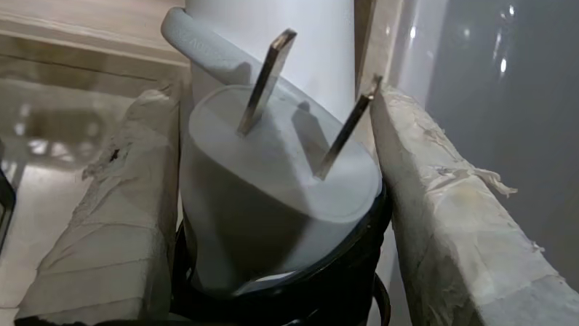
estimated depth of point (65,153) (meters) = 1.0
point (490,128) observed depth (meters) = 1.3
distance from point (461,78) to point (121,71) (meters) = 0.9
farthest of point (21,268) and point (461,78) = point (461,78)
